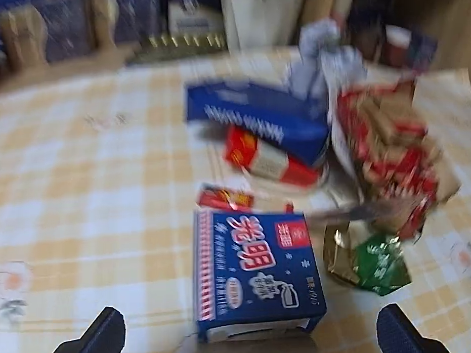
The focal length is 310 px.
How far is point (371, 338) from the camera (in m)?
0.21
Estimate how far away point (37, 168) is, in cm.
29.3
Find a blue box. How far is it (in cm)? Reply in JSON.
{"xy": [257, 280], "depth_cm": 19.0}
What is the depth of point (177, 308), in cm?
21.2
